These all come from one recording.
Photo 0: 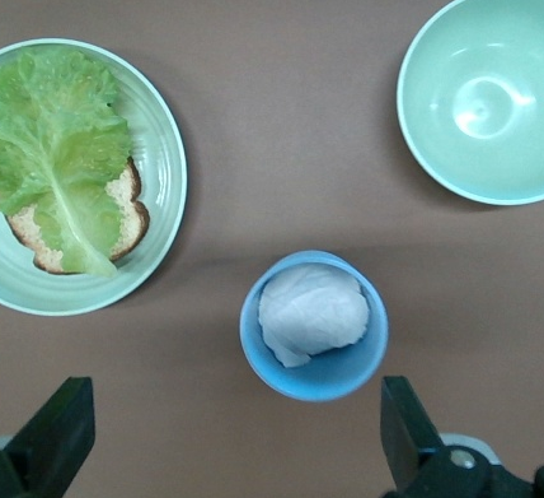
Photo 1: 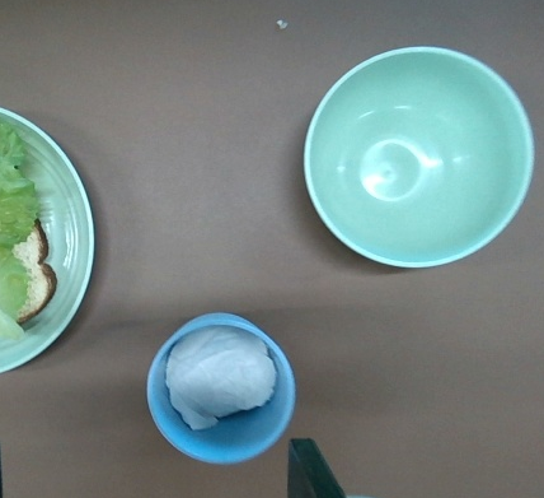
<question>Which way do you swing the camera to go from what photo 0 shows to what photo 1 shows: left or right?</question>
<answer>right</answer>
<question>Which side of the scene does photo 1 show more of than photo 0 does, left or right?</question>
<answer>right</answer>
